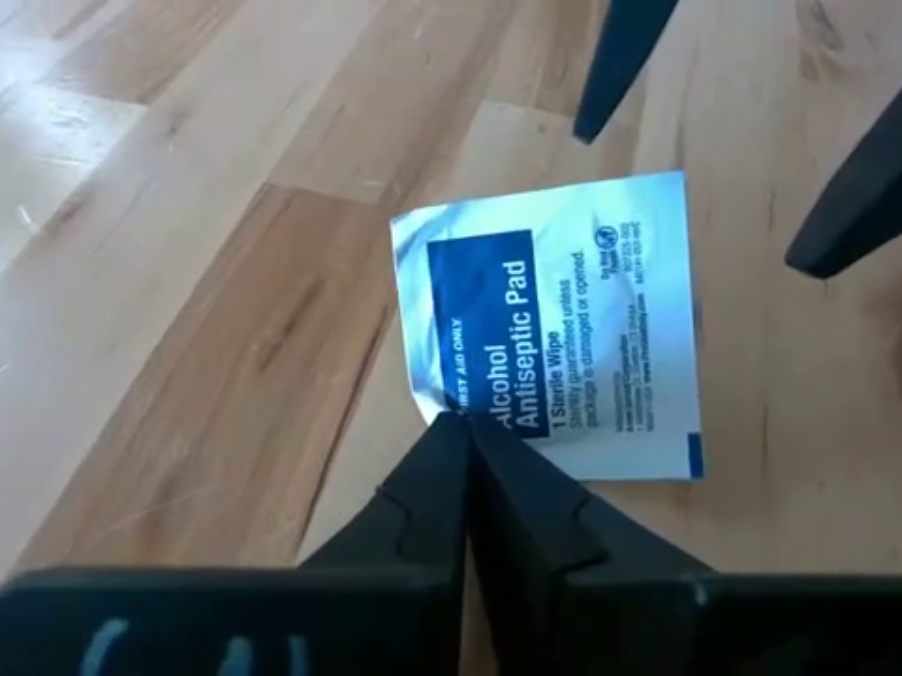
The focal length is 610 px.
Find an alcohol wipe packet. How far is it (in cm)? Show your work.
Pixel: (545, 291)
Edge pixels: (404, 345), (692, 324)
Apparent size = sqrt((692 - 404)**2 + (345 - 324)**2) = 289 px
Physical size ~ 4.9 cm
Depth = focal length * physical size / apparent size = 610 * 4.9 / 289 = 10.3 cm
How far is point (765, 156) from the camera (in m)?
0.14
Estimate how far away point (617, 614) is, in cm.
4.9
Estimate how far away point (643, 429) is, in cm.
10.1
